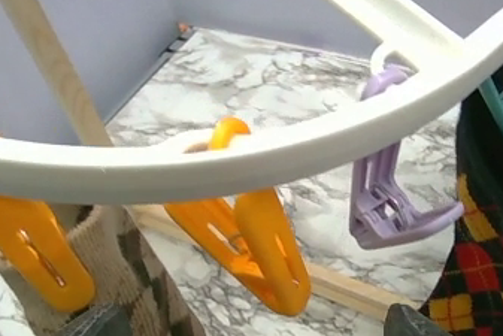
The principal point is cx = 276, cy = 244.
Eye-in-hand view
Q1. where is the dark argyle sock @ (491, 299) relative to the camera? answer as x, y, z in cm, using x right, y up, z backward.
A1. (12.1, -3.1, -32.7)

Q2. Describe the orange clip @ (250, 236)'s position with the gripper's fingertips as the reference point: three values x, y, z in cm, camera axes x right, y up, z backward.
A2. (-0.1, 2.2, -0.1)

